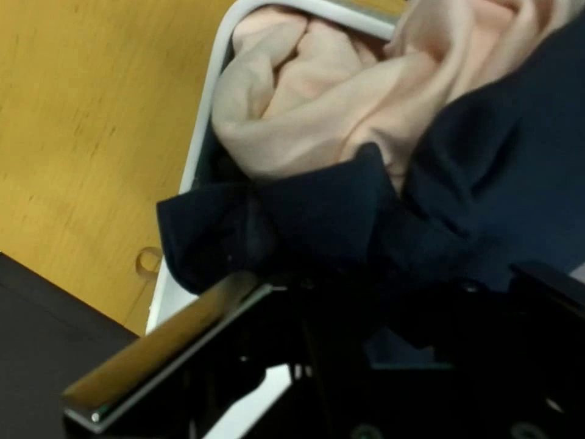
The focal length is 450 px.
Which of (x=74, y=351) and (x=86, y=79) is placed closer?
(x=86, y=79)

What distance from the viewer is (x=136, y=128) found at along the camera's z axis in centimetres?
40.1

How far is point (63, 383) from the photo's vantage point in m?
0.474

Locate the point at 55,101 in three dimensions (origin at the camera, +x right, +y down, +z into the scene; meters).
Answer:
(-0.221, -0.110, 0.405)

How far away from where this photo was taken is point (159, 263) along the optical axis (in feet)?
1.538

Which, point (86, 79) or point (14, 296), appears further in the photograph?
point (14, 296)

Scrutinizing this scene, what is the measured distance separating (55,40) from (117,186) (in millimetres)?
139

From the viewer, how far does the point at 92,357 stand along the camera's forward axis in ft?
1.651

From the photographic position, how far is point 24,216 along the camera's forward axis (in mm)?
478

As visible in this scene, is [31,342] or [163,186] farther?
[31,342]

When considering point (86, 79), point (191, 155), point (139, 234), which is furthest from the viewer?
point (139, 234)

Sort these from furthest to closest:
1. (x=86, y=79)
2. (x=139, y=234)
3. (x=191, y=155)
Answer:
(x=139, y=234)
(x=86, y=79)
(x=191, y=155)

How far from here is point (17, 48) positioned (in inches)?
15.26

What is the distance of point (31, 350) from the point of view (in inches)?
19.02

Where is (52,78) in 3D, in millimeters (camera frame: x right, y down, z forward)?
(-218, -128, 394)

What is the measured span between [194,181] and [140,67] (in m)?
0.207

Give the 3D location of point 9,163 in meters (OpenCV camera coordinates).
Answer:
(-0.294, -0.059, 0.449)

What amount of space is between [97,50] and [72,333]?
1.065 ft

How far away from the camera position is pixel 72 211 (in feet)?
1.513

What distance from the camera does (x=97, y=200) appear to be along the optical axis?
0.447 metres

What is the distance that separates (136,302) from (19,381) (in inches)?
5.62

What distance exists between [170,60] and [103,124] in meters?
0.095

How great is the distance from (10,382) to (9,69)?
31.8 cm
